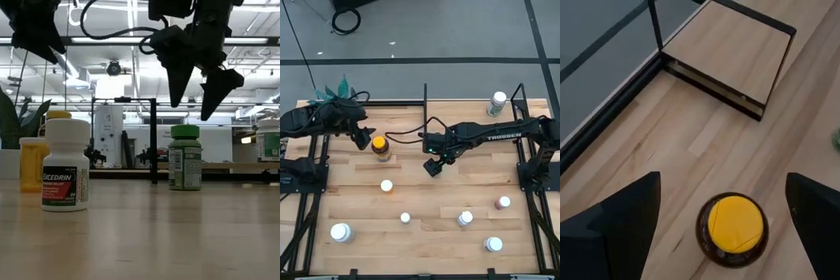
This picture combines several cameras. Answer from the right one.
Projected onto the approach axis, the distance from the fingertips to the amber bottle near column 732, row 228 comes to 8 cm.
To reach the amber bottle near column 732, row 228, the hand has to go right.
